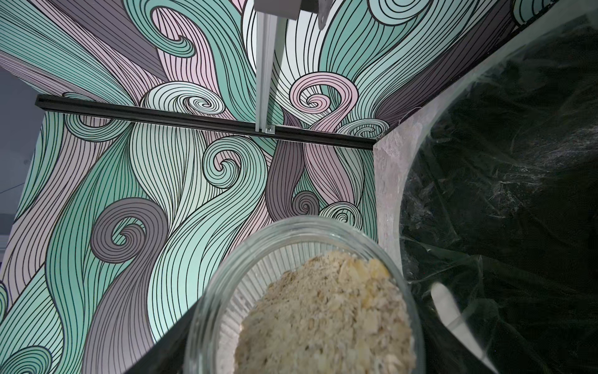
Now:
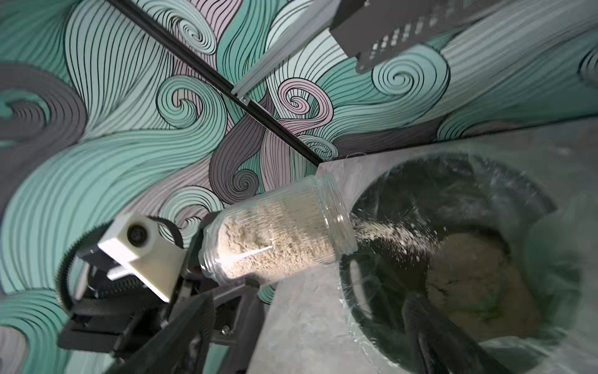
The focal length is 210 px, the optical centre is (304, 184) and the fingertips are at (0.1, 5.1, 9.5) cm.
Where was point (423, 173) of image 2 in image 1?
[499, 104]
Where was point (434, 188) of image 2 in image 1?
[538, 113]
